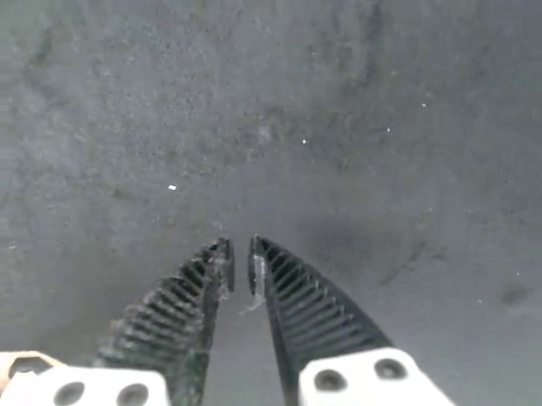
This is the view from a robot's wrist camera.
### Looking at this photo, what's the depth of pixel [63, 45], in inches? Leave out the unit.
5.2

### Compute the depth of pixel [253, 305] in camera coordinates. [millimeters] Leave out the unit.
181

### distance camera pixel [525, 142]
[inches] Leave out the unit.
5.6

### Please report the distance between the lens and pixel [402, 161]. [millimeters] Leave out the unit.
146

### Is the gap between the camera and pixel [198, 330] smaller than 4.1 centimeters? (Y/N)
N

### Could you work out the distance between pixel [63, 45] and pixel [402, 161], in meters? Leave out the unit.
0.128

